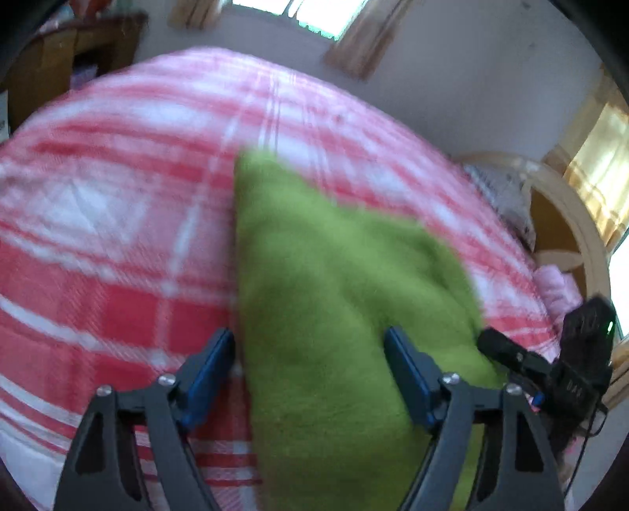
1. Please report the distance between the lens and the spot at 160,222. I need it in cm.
Around 12.2 cm.
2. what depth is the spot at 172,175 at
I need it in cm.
Estimated at 14.5 cm.
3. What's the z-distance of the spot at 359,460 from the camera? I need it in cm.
Around 6.2 cm.
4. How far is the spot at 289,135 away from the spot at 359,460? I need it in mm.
Straight line: 316 mm.
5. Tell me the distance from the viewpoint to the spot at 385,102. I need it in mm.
Close to 1580 mm.
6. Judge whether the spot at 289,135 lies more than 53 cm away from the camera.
No
